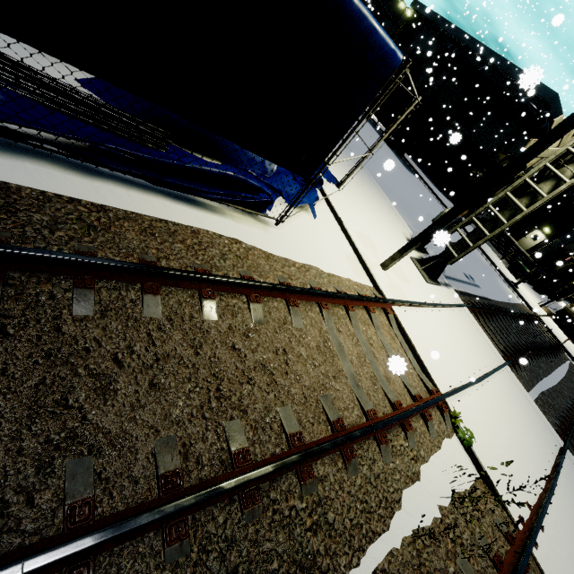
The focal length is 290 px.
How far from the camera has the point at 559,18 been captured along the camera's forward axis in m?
5.18

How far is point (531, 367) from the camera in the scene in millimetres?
11461

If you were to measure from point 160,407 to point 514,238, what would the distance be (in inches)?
1815

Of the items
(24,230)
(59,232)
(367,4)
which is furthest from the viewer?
(367,4)

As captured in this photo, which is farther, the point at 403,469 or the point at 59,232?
the point at 403,469

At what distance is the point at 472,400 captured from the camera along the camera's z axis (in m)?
6.13

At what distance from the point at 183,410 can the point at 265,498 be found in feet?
3.49

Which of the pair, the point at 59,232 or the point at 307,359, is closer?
the point at 59,232

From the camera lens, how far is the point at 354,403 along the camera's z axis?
4020mm

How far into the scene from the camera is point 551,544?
4801 millimetres

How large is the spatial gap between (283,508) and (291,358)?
1.58m

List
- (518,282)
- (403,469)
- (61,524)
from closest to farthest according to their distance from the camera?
(61,524) → (403,469) → (518,282)

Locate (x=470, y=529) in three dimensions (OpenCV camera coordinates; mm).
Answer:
(2551, 3375, 3992)

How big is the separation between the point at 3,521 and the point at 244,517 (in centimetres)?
156

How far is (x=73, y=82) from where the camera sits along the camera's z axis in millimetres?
4531

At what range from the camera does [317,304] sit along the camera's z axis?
4.85 metres

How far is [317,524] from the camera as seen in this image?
274 cm

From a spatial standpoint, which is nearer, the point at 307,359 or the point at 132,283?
the point at 132,283

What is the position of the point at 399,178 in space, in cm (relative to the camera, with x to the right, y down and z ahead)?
(793, -768, 2022)

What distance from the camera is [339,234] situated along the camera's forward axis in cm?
744

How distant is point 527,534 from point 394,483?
2.81 m

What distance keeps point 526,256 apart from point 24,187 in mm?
39285

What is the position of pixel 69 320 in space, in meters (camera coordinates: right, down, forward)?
(-1.85, 0.29, 2.44)
